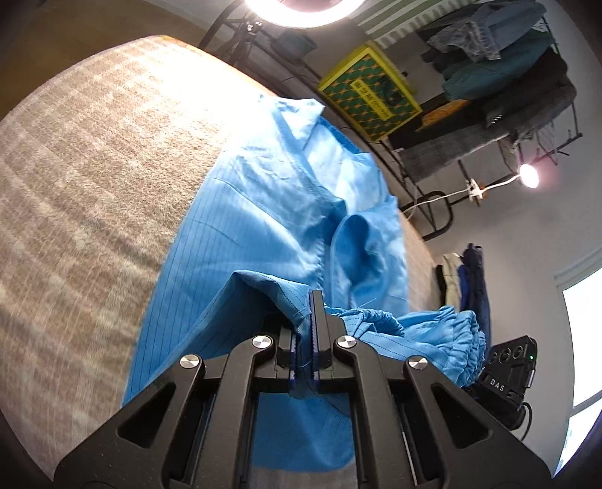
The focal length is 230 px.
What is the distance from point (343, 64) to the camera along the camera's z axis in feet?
2.12

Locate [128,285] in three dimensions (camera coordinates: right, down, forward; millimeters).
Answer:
(-111, 28, 117)

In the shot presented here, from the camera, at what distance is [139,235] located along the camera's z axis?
13.3cm

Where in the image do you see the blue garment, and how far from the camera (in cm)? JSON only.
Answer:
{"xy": [263, 210], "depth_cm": 20.3}

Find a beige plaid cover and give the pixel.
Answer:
(82, 180)

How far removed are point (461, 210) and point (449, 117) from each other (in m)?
1.00

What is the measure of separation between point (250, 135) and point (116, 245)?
0.601 ft

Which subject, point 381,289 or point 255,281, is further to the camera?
point 381,289

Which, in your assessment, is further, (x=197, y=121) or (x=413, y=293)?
(x=413, y=293)

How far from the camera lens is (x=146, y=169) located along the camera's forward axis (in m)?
0.15

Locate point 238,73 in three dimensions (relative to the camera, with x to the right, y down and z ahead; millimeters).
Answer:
(-100, -267, 290)

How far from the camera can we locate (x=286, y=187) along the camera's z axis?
230mm

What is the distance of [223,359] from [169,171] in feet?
0.52

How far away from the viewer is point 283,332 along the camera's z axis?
90 mm

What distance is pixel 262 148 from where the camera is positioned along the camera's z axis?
239 mm

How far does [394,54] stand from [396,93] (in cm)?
26.9

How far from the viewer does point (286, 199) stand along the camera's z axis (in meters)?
0.23

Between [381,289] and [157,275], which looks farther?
[381,289]

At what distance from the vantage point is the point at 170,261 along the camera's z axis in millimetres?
141
